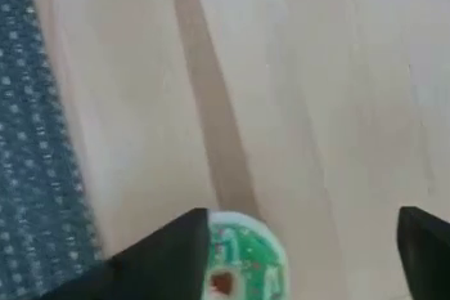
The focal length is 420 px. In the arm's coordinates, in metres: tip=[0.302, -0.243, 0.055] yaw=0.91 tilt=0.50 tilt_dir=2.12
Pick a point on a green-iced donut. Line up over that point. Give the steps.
Green-iced donut: pixel (242, 298)
Where the gripper would land: (268, 221)
Gap right in the image: about -0.012 m
Gap up in the image: about -0.026 m
Image right, in the arm's axes = (cos(yaw), sin(yaw)) = (cos(0.91), sin(0.91)) = (0.614, 0.790)
Image up, in the arm's axes = (-sin(yaw), cos(yaw)) = (-0.790, 0.614)
Move = gap right * image right + gap up * image up = -0.012 * (0.614, 0.790) + (-0.026) * (-0.790, 0.614) = (0.013, -0.025) m
New position = tip + move = (0.302, -0.243) + (0.013, -0.025) = (0.315, -0.268) m
Distance to move = sqrt(0.013^2 + (-0.025)^2) = 0.028 m
Lined up before moving (within 0.02 m)? 0.028 >= 0.02, so no
